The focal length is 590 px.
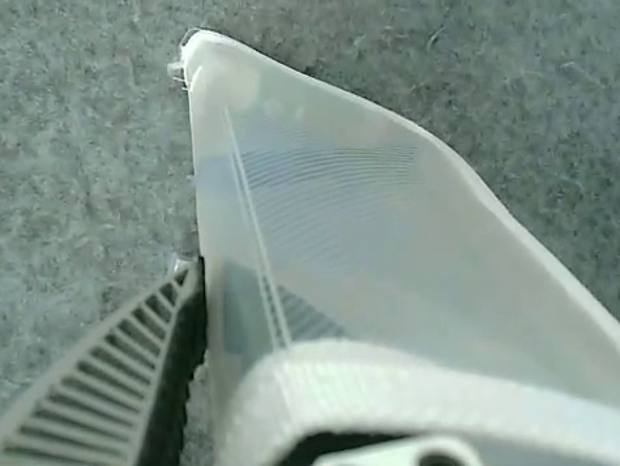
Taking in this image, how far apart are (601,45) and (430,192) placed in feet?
0.368

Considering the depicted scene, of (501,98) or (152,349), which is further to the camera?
(501,98)

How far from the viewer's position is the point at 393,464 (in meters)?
0.074

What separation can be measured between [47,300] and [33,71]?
0.097 meters

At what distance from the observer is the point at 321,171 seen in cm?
24.5

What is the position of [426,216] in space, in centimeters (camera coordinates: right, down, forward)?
(5.2, -0.8, 26.9)

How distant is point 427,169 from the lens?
28.2 centimetres

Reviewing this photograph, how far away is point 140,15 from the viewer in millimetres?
244

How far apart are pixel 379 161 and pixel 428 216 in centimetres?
3.3

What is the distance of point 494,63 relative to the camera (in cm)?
28.2

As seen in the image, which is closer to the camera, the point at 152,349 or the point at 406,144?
the point at 152,349

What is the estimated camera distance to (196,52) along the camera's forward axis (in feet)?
0.809

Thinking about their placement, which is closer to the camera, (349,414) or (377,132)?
(349,414)

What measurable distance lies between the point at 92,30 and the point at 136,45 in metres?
0.019

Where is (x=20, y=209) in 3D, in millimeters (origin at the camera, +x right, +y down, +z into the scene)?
(-122, -10, 240)

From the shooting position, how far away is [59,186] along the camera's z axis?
0.798 ft

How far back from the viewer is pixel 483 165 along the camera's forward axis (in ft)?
0.943
